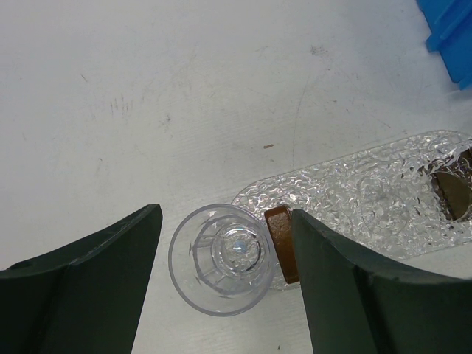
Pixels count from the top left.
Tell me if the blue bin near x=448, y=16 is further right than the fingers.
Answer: Yep.
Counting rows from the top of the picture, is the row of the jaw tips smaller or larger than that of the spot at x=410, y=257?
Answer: Smaller.
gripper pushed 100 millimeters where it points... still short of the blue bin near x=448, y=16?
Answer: Yep.
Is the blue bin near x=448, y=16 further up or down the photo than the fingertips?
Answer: Up.
